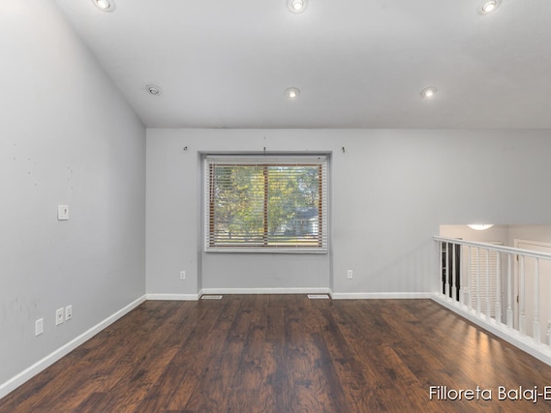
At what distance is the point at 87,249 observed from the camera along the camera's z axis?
9.36 ft

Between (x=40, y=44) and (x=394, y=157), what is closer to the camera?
(x=40, y=44)

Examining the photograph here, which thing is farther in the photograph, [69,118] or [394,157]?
[394,157]

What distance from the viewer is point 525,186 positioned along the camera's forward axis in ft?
13.2

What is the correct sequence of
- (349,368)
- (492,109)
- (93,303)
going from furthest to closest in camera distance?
(492,109) > (93,303) > (349,368)

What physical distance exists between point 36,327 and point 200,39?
2.62 m

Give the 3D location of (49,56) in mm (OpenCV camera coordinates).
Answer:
(-1721, -1147, 2385)

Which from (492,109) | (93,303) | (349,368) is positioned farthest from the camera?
(492,109)

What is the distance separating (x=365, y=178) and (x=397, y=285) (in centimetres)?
150

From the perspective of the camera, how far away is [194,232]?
408cm

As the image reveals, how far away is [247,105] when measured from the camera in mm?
3655

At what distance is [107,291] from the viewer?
126 inches

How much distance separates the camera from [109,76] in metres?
3.19

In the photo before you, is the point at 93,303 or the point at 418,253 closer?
the point at 93,303

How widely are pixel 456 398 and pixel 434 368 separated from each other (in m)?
0.36

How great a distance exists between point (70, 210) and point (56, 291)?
0.66 m

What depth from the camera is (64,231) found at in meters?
2.56

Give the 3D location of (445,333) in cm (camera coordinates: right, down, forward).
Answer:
(163, 121, 292)

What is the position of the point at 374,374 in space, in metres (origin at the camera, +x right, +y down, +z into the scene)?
(0.70, 1.19, 2.16)

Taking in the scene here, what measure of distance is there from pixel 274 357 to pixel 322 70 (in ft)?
8.81

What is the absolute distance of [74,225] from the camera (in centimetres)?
267

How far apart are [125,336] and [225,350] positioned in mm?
1038

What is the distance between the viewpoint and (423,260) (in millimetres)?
4094
